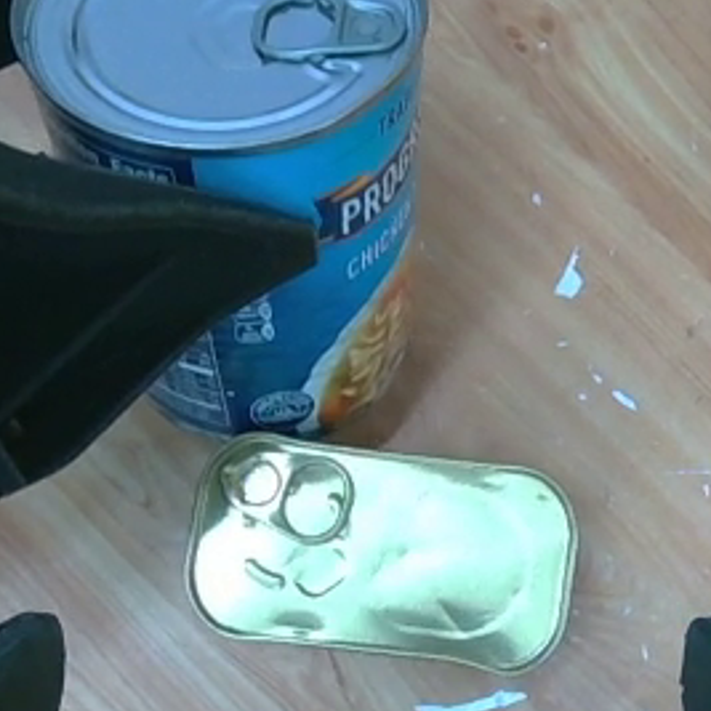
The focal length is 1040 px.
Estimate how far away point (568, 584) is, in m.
0.28
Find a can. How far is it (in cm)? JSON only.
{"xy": [222, 35], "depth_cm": 20.6}
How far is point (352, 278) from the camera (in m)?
0.24
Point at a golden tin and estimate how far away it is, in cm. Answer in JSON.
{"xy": [323, 544], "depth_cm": 27.5}
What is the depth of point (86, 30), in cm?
20.5
